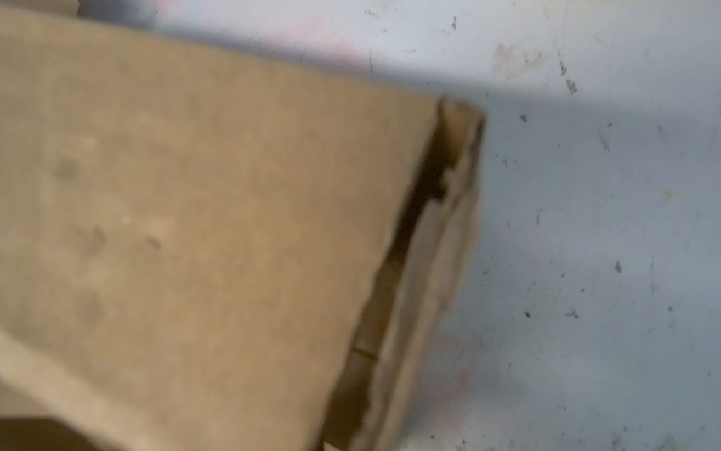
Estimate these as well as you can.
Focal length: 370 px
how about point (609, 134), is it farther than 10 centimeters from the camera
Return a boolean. true
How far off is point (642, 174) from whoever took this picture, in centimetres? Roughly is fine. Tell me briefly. The distance from the camera to point (642, 174) is 21 centimeters.
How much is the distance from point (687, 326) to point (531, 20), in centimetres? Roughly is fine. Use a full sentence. Measured in 3D, the distance from point (687, 326) to point (531, 20) is 18 centimeters.
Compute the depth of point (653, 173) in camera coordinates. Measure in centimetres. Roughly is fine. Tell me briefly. Point (653, 173) is at a depth of 21 centimeters.
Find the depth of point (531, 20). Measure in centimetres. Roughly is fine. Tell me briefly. The depth at point (531, 20) is 25 centimeters.
